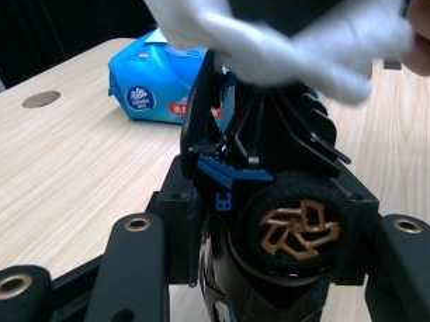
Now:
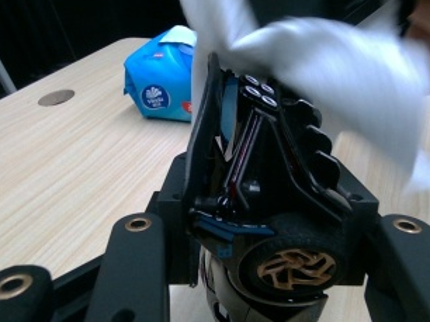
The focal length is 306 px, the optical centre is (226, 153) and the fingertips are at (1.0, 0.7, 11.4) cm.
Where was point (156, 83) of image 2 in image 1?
[141, 84]
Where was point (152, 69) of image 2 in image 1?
[137, 70]
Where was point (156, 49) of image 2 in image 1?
[141, 50]
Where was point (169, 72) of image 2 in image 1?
[154, 73]
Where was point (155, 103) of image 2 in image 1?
[140, 104]
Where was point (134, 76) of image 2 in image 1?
[118, 77]
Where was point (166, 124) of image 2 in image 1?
[152, 126]
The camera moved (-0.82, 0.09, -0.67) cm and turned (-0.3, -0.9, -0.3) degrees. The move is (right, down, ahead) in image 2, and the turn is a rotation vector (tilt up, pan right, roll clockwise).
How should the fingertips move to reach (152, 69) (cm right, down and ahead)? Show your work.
In image 1: (137, 70)
Lens distortion: small
With the camera's turn undone = (137, 70) rotated by (0.3, 0.9, 0.3) degrees = (143, 68)
Parallax in x = 143 - 152 = -9 px, too small to triangulate
Depth ≈ 31.7 cm
Right of the camera = (x - centre x) * depth / focal length = (152 - 226) * 31.7 / 306 = -7.7 cm
Down from the camera = (y - centre y) * depth / focal length = (69 - 153) * 31.7 / 306 = -8.7 cm
From the fingertips = (right, down, depth) - fingertips = (-7.7, -8.7, 31.7) - (1.0, 0.7, 11.4) = (-8.7, -9.4, 20.3) cm
Is that point where the fingertips would close? no
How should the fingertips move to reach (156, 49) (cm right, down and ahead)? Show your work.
In image 1: (141, 50)
Lens distortion: small
With the camera's turn undone = (141, 50) rotated by (0.3, 0.9, 0.3) degrees = (147, 48)
Parallax in x = 147 - 156 = -9 px, too small to triangulate
Depth ≈ 32.7 cm
Right of the camera = (x - centre x) * depth / focal length = (156 - 226) * 32.7 / 306 = -7.5 cm
Down from the camera = (y - centre y) * depth / focal length = (49 - 153) * 32.7 / 306 = -11.1 cm
From the fingertips = (right, down, depth) - fingertips = (-7.5, -11.1, 32.7) - (1.0, 0.7, 11.4) = (-8.5, -11.8, 21.3) cm
Is that point where the fingertips would close? no
